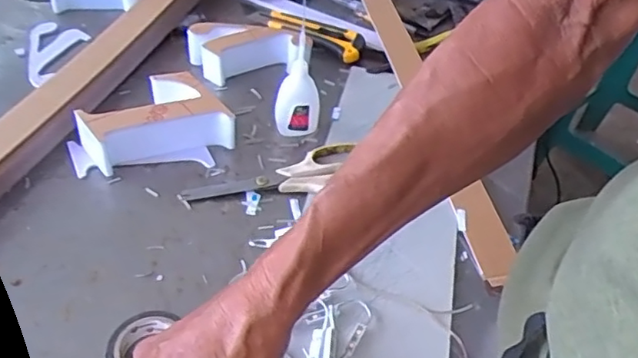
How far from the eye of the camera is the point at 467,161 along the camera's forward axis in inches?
13.44

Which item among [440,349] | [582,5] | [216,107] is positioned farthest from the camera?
[216,107]

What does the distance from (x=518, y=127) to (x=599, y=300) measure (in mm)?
119

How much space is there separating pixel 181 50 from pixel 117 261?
1.082 ft

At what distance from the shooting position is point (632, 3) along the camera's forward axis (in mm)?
312

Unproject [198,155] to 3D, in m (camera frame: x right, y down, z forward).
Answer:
(-0.119, -0.023, 0.583)

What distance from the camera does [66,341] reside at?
0.419 metres

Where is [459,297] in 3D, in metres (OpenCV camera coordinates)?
(0.113, 0.096, 0.474)

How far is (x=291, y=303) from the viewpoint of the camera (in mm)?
319

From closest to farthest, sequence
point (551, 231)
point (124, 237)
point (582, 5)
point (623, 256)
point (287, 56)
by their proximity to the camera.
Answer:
1. point (623, 256)
2. point (582, 5)
3. point (551, 231)
4. point (124, 237)
5. point (287, 56)

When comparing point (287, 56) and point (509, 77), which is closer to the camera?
point (509, 77)

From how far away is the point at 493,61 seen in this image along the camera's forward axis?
0.326 m

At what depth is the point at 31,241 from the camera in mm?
482

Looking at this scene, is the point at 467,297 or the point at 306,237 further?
the point at 467,297

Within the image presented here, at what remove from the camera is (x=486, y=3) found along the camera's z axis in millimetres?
342

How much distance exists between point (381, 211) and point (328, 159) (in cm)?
24.6

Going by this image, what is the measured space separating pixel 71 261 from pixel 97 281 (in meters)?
0.031

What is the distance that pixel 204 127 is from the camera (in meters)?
0.564

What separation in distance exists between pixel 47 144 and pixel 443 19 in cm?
53.4

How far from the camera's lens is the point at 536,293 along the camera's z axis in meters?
0.353

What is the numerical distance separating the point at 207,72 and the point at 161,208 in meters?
0.204

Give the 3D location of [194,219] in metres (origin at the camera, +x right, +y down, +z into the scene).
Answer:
(-0.109, 0.035, 0.516)

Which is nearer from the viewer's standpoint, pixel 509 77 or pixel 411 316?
pixel 509 77
